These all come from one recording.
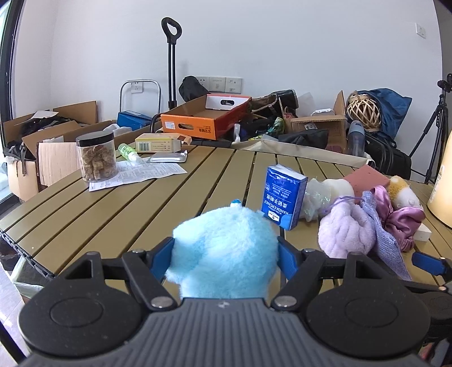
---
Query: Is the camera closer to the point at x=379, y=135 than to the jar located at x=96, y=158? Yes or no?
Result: no
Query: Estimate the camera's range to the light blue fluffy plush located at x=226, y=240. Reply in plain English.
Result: I'd estimate 4.8 in.
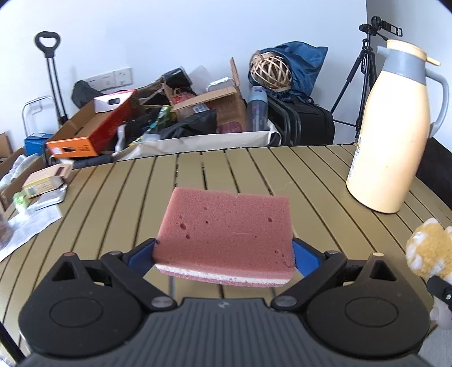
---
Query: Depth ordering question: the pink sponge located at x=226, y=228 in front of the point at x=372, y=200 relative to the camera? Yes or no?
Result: yes
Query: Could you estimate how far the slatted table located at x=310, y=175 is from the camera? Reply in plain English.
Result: 17.2 in from the camera.
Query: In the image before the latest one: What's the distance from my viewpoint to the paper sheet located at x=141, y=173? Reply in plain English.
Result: Roughly 16.8 in.
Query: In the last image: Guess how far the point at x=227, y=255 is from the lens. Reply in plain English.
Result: That's 5.1 in.
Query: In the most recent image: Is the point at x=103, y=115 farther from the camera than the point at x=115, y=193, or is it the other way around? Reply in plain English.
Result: The point at x=103, y=115, by depth.
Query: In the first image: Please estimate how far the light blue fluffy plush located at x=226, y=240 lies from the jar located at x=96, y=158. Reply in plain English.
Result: Roughly 14.8 in in a straight line.
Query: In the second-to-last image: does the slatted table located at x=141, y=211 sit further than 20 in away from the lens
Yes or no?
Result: no
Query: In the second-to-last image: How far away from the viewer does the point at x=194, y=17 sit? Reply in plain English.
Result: I'd estimate 35.2 in.
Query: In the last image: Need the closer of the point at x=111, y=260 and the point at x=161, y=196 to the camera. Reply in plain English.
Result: The point at x=111, y=260 is closer.
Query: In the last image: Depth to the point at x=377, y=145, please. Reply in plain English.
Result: It's roughly 11.3 in from the lens.
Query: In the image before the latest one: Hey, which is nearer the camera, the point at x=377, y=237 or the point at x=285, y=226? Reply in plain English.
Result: Pretty sure it's the point at x=377, y=237.
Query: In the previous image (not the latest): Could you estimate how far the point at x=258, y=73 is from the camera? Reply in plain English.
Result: Close to 39.4 in.
